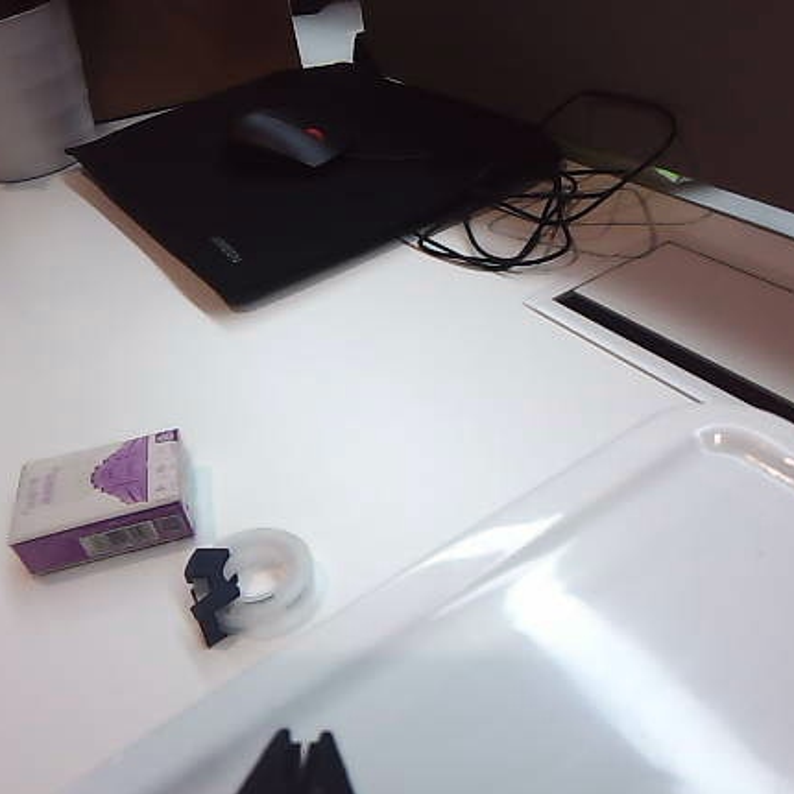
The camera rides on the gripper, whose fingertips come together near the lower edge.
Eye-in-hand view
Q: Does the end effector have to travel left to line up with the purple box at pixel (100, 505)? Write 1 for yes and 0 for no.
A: 1
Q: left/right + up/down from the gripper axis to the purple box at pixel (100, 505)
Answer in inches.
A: left: 4.7, down: 5.2
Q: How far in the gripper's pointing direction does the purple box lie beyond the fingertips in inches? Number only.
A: 9.1
